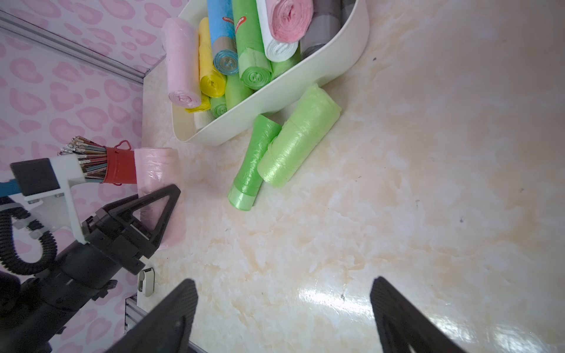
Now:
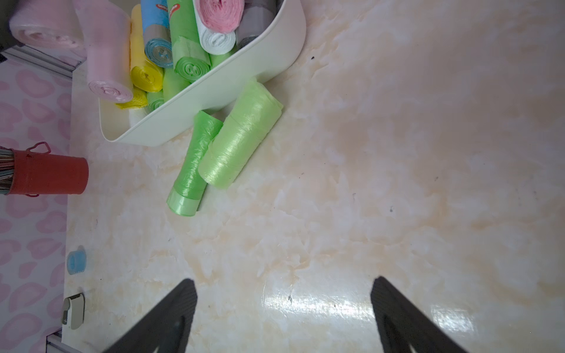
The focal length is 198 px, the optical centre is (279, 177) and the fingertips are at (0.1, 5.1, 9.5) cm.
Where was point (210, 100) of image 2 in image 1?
[270, 105]
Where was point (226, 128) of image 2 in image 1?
[286, 132]
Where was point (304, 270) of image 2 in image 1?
[358, 271]
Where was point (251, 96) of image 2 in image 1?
[312, 102]
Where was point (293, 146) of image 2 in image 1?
[350, 149]
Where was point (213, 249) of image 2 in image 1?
[267, 242]
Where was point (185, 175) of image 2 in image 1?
[245, 174]
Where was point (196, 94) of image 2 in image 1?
[258, 101]
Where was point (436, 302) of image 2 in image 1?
[515, 324]
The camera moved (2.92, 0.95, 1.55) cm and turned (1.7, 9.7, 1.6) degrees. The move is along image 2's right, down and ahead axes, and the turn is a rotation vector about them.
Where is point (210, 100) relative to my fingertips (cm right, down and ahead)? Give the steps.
In image 1: (270, 105)
Lens distortion: small
With the camera's turn undone = (270, 105) rotated by (-1.7, -9.7, -1.6) degrees = (234, 111)
Shift in x = 234 - 210 = 24 px
Pixels from centre = 234 - 279 = -45 px
Depth = (focal length * move right - pixels from centre * move ahead) / shift = (198 * 2.92 - (-45) * 1.55) / 24 = (578.16 - (-69.75)) / 24 = 647.91 / 24 = 27.0 cm
Right of the camera ≈ -9.4 cm
Down from the camera ≈ -9.8 cm
From the fingertips = (right, down, depth) - fingertips = (-9.4, -9.8, 27.0) - (0.1, 5.1, 9.5) = (-9.5, -14.9, 17.5) cm
Between the fingers? no
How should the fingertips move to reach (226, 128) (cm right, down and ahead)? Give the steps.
In image 1: (286, 132)
Lens distortion: small
With the camera's turn undone = (286, 132) rotated by (-1.7, -9.7, -1.6) degrees = (251, 138)
Shift in x = 251 - 226 = 25 px
Pixels from centre = 251 - 279 = -28 px
Depth = (focal length * move right - pixels from centre * move ahead) / shift = (198 * 2.92 - (-28) * 1.55) / 25 = (578.16 - (-43.4)) / 25 = 621.56 / 25 = 24.9 cm
Right of the camera ≈ -6.6 cm
Down from the camera ≈ -5.6 cm
From the fingertips = (right, down, depth) - fingertips = (-6.6, -5.6, 24.9) - (0.1, 5.1, 9.5) = (-6.7, -10.7, 15.4) cm
Between the fingers? no
